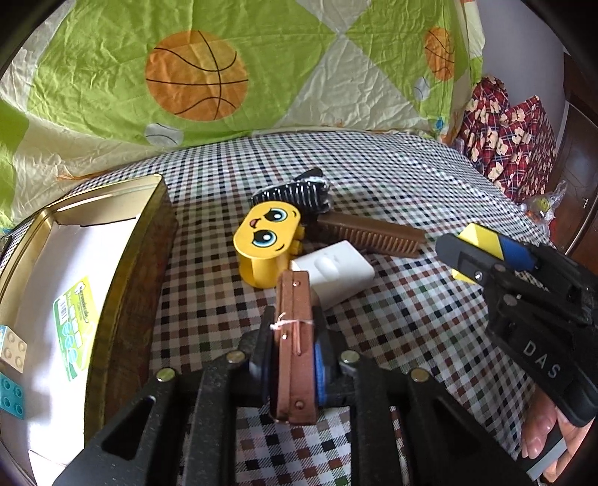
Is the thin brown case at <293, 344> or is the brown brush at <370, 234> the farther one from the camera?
Probably the brown brush.
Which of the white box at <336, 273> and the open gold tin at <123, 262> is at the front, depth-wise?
Going with the open gold tin.
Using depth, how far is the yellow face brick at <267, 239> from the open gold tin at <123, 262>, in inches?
approx 4 inches
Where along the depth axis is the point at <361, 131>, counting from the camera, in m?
0.42 metres, roughly.
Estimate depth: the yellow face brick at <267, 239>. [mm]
The yellow face brick at <267, 239> sits about 146 millimetres away.
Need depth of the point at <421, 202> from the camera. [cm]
Roughly 25 centimetres.
